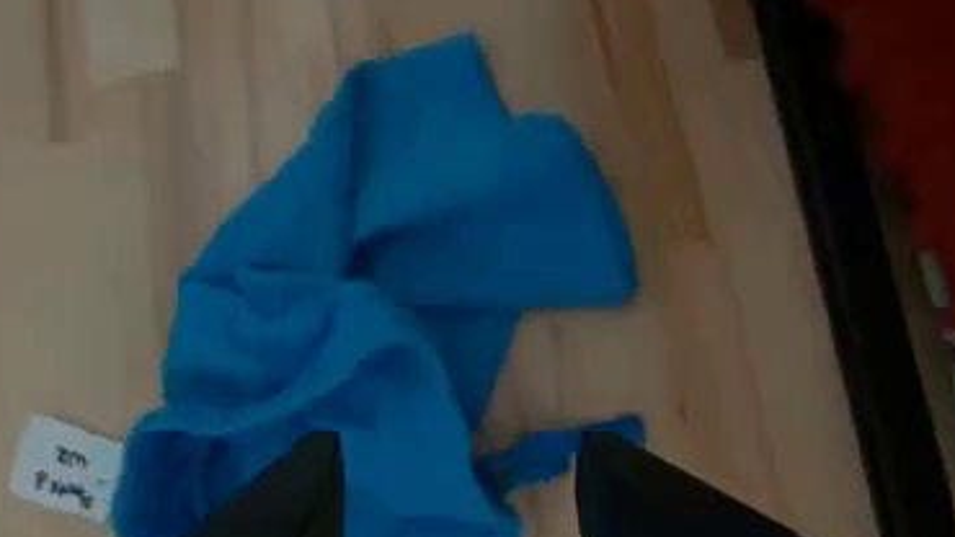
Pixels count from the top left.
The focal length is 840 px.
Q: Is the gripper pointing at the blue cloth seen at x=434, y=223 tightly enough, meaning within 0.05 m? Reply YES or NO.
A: YES
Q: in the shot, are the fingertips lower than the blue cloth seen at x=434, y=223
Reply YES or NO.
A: YES
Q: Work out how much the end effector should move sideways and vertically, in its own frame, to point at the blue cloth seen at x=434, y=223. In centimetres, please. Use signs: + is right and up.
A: 1, -2
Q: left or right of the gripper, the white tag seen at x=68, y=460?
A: left
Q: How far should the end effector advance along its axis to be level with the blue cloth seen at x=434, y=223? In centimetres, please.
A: 22
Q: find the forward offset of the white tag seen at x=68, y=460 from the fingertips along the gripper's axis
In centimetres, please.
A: 21
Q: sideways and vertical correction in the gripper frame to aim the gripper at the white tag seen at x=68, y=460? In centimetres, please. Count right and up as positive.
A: -14, -12
